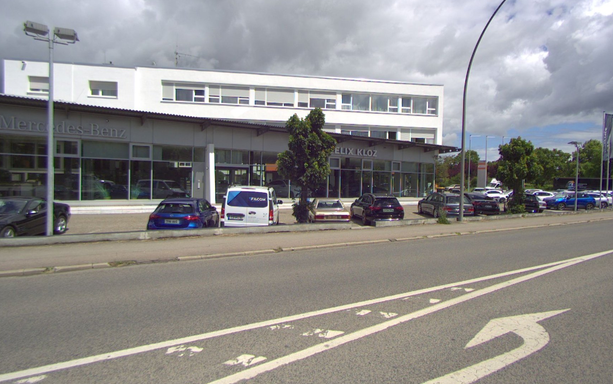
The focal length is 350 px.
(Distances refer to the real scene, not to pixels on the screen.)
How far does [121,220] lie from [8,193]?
1133 centimetres

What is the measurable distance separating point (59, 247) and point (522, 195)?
25737mm

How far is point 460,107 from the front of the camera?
16.3m

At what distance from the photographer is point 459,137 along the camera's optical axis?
16.4 metres

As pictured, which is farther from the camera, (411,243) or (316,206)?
(316,206)

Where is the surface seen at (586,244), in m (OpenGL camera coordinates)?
(7.78, -1.39, -10.02)

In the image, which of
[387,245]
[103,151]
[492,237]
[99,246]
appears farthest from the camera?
[103,151]

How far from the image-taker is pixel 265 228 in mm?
10838

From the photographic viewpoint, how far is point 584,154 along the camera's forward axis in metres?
76.3

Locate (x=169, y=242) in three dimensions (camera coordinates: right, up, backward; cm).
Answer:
(-327, -116, -827)

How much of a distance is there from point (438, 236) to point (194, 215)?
25.2 feet

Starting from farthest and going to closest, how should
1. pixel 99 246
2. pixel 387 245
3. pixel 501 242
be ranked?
pixel 501 242, pixel 387 245, pixel 99 246

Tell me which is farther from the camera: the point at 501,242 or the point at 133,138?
the point at 133,138

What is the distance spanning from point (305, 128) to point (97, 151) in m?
12.9

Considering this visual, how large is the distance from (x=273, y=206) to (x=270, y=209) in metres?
1.29

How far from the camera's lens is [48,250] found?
7.02 meters

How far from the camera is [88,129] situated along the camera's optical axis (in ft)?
60.0

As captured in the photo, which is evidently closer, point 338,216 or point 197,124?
point 338,216

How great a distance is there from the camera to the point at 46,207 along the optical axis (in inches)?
316

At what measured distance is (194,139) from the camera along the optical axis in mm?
21548

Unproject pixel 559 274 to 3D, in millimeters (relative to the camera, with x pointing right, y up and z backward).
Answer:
(4502, -1410, -6417)

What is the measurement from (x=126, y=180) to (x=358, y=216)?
520 inches

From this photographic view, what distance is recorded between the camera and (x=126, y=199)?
64.6 ft
